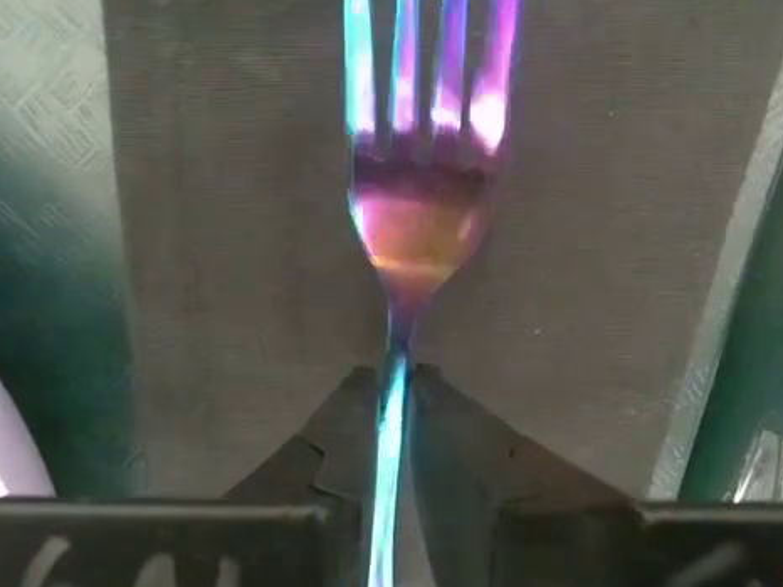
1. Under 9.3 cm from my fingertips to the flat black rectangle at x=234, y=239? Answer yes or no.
yes
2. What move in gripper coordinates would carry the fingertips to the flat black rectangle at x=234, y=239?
left by 3.3 cm, then up by 2.5 cm, then forward by 2.0 cm
